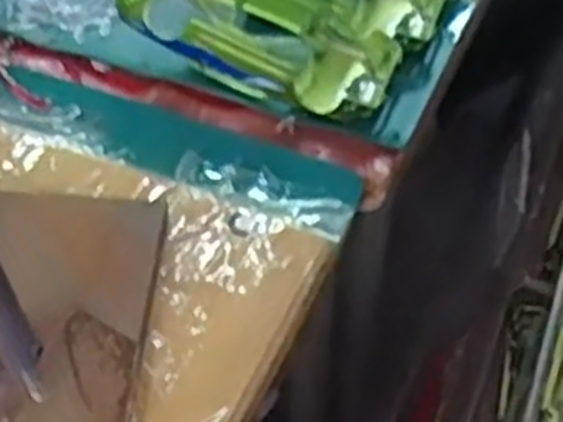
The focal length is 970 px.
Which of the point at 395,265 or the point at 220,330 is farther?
the point at 395,265

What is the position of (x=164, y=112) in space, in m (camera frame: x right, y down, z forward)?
(-0.055, -0.046, 0.458)

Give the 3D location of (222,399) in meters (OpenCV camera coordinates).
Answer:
(-0.022, 0.070, 0.356)

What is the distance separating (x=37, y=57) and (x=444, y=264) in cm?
101.9

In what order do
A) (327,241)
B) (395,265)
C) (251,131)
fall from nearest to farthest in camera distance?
1. (327,241)
2. (251,131)
3. (395,265)

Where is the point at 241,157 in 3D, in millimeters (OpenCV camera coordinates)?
(-18, -24, 441)

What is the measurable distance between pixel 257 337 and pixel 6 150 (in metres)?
0.151

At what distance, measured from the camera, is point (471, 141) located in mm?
1412

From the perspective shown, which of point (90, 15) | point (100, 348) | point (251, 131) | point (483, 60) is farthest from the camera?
point (483, 60)

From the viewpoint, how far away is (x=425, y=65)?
0.483 metres

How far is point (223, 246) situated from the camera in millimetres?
404

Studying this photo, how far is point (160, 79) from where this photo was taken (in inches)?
18.59

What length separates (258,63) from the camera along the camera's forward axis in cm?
44.2

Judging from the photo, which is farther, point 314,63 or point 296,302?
point 314,63

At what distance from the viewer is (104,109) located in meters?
0.457

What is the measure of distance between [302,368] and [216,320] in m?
0.103

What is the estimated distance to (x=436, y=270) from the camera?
56.02 inches

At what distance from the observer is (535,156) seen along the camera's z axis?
76.2 cm

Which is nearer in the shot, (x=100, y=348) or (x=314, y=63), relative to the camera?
(x=100, y=348)

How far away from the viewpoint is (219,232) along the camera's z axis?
1.341ft

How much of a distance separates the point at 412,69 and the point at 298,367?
153 mm

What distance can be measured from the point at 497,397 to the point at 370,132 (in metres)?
0.253

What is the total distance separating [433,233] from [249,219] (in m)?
1.035
